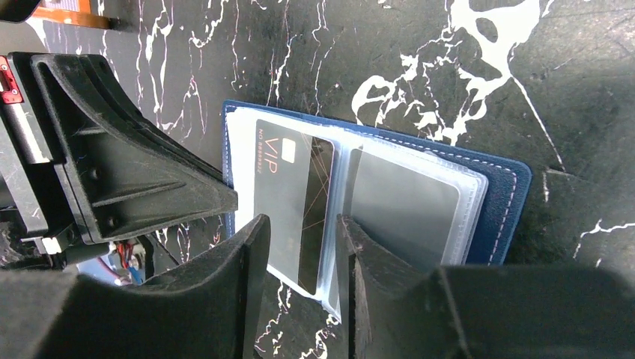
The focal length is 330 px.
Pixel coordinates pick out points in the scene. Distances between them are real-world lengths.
How much distance lies between the point at (214, 211) and the point at (387, 120), point to point?
around 11.9 cm
Compute the depth of the point at (84, 108) in camera coordinates.
around 15.8 cm
camera distance: the point at (214, 211) less than the point at (381, 72)? (yes/no)
no
between the point at (21, 75) and the point at (571, 94) which is further from camera
the point at (21, 75)
Let me know the depth of the point at (358, 122).
around 14.7 cm
At what distance from the camera does the point at (387, 120) appear?
around 13.7 cm
